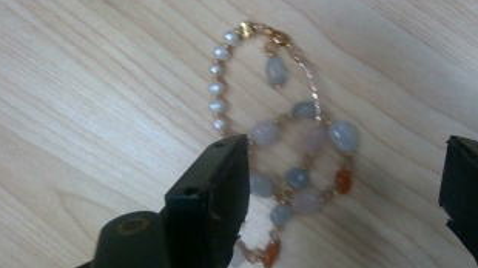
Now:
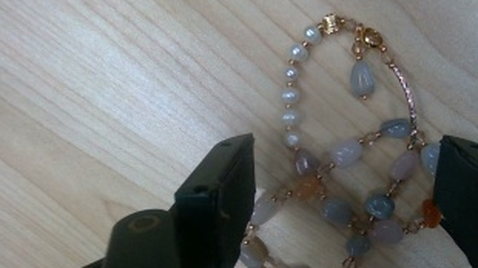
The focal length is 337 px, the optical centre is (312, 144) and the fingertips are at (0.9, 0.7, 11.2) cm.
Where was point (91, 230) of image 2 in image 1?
[45, 221]
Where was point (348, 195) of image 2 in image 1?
[268, 170]
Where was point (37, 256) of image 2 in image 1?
out of view
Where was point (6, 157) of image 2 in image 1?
out of view
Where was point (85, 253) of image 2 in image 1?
[39, 244]
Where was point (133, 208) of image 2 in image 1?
[86, 198]
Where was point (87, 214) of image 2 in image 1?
[42, 207]
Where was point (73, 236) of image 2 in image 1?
[28, 228]
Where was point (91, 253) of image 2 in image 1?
[45, 243]
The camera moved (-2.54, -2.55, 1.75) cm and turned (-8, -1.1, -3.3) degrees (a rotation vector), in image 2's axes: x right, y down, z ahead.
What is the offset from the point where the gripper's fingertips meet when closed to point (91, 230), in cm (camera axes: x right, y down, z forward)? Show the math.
Same point in image 1: (45, 221)
Lens distortion: small
With the camera's turn undone = (45, 221) rotated by (8, 1.1, 3.3) degrees = (58, 157)
Shift in y = 157 − 230 = -73 px
Pixels from centre = 157 − 144 = 13 px
Depth = (focal length × move down − pixels from centre × move ahead) / shift = (337 × (-2.55) − 13 × 1.75) / (-73) = (-859.35 − 22.75) / (-73) = -882.1 / (-73) = 12.1 cm
Right of the camera = (x − centre x) × depth / focal length = (91 − 312) × 12.1 / 337 = -7.9 cm
Down from the camera = (y − centre y) × depth / focal length = (230 − 144) × 12.1 / 337 = 3.1 cm
Offset = (right, down, depth) − fingertips = (-7.9, 3.1, 12.1) − (0.9, 0.7, 11.2) = (-8.8, 2.4, 0.9) cm
Between the fingers? no
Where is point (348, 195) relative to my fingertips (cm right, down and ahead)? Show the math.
Same point in image 1: (268, 170)
Lens distortion: small
With the camera's turn undone = (268, 170) rotated by (8, 1.1, 3.3) degrees = (275, 121)
Shift in y = 121 − 195 = -74 px
Pixels from centre = 121 − 144 = -23 px
Depth = (focal length × move down − pixels from centre × move ahead) / shift = (337 × (-2.55) − (-23) × 1.75) / (-74) = (-859.35 − (-40.25)) / (-74) = -819.1 / (-74) = 11.1 cm
Right of the camera = (x − centre x) × depth / focal length = (348 − 312) × 11.1 / 337 = 1.2 cm
Down from the camera = (y − centre y) × depth / focal length = (195 − 144) × 11.1 / 337 = 1.7 cm
Offset = (right, down, depth) − fingertips = (1.2, 1.7, 11.1) − (0.9, 0.7, 11.2) = (0.3, 1.0, -0.1) cm
Between the fingers? yes
